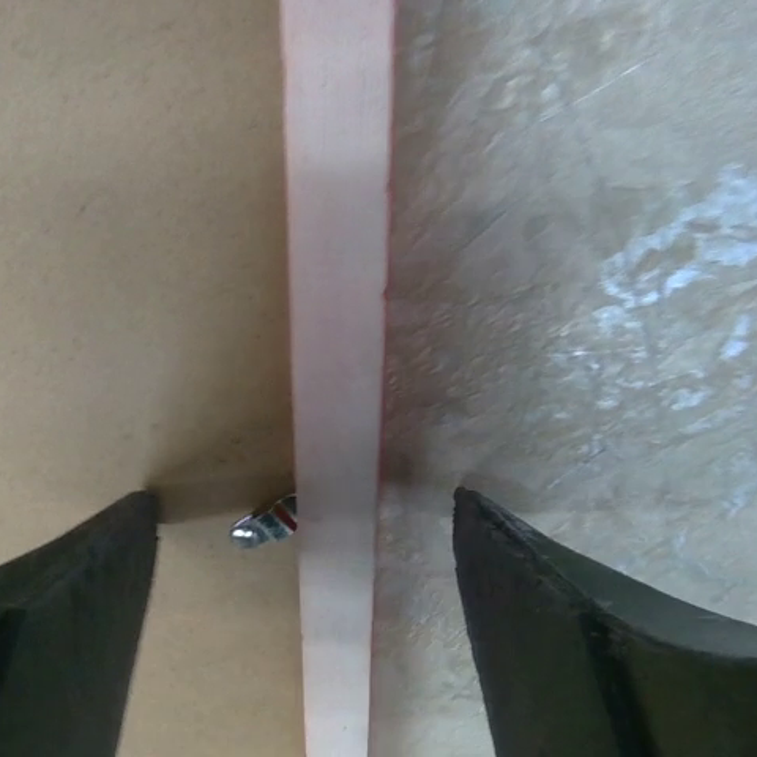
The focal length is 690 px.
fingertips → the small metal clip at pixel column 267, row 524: 12 millimetres
